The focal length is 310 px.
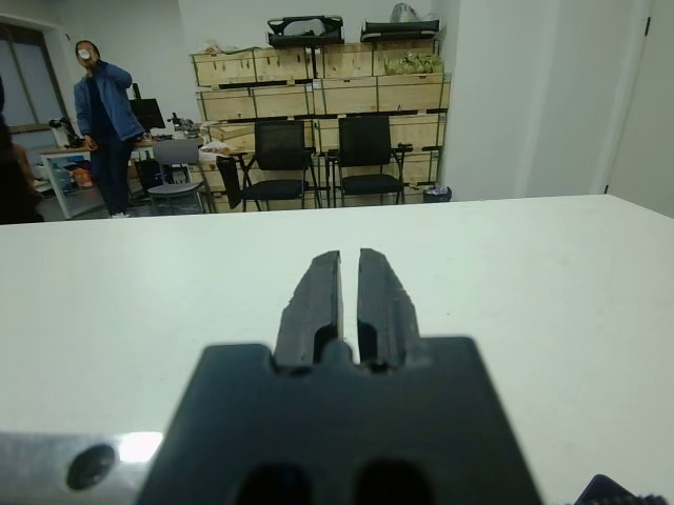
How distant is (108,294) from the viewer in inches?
14.23

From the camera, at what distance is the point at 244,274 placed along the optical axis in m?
0.392

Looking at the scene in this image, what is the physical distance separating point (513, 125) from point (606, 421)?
9.320 feet

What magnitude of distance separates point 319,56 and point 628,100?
2402 millimetres

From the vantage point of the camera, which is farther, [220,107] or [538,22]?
[220,107]

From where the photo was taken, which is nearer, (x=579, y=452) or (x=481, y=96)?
(x=579, y=452)

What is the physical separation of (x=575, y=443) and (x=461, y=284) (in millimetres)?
184

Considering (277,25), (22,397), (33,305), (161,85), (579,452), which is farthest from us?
(161,85)

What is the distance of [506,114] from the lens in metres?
2.444

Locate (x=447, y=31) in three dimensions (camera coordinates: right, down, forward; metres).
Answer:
(0.779, -1.878, 2.430)

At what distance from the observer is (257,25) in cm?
279.5

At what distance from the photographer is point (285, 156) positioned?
8.493ft

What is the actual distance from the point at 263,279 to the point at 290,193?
2049 mm

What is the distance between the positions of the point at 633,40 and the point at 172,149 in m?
3.528

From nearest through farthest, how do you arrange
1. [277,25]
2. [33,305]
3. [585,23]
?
[33,305] < [585,23] < [277,25]

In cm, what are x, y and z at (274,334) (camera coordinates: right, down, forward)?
(-6.6, 5.7, 28.0)

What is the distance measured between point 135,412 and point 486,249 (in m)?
0.410

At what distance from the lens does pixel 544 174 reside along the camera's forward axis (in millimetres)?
2573

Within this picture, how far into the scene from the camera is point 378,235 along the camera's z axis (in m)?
0.490

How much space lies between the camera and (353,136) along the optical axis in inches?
98.34

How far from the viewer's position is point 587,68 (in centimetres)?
219.6

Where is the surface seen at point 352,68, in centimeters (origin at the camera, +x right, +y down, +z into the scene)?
(4.0, -175.2, 271.1)

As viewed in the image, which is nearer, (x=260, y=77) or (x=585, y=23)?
(x=585, y=23)
